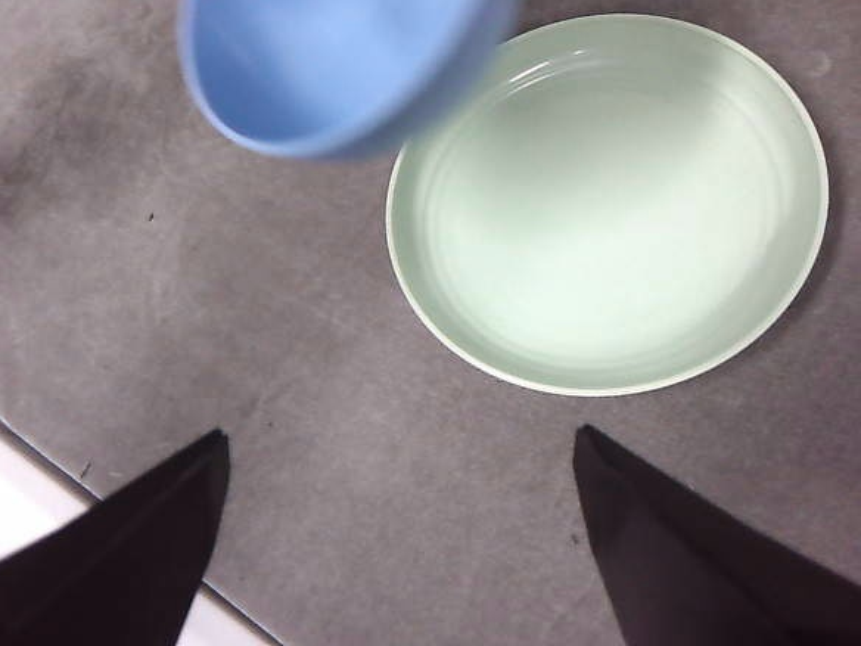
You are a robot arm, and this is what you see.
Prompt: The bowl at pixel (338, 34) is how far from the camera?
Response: It's about 12.8 inches away.

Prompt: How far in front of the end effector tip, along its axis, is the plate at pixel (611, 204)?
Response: That'd be 8.7 inches.

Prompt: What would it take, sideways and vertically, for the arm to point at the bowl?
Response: Jog 1.2 inches left and 2.8 inches up.

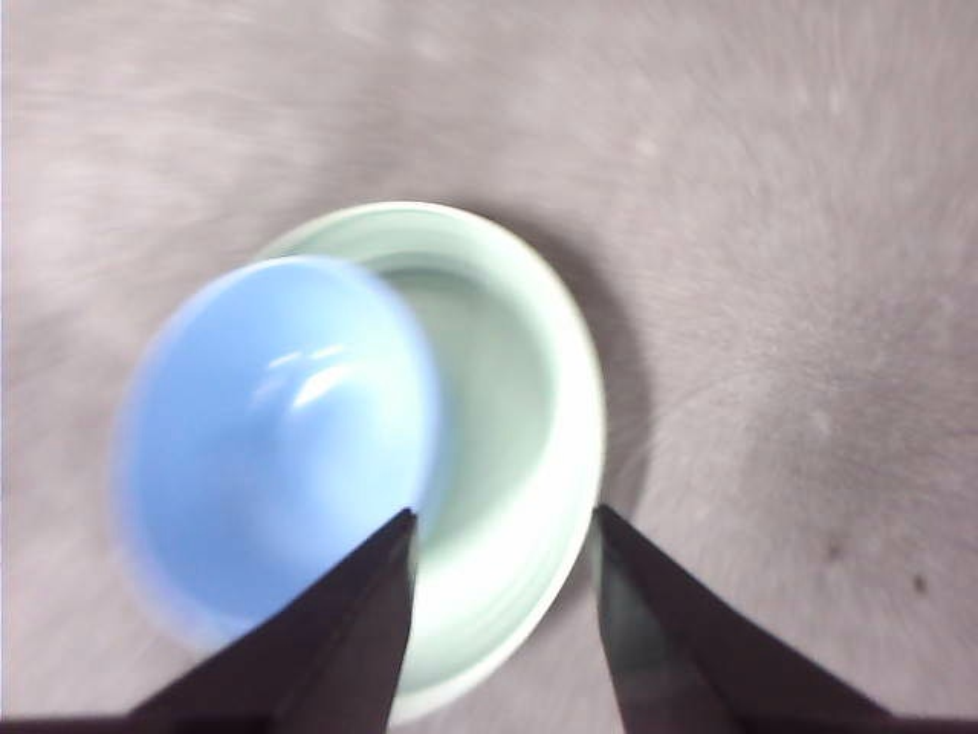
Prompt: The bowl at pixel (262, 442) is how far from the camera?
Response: It's about 11.6 inches away.

